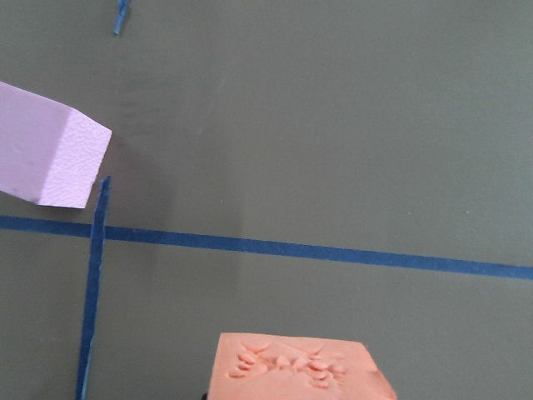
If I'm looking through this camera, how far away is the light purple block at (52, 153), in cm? 22.3 cm
